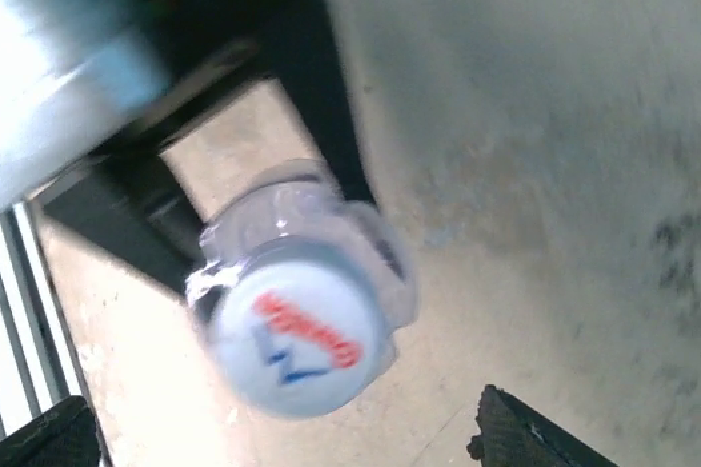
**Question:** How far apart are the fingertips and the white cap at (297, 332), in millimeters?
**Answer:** 16 mm.

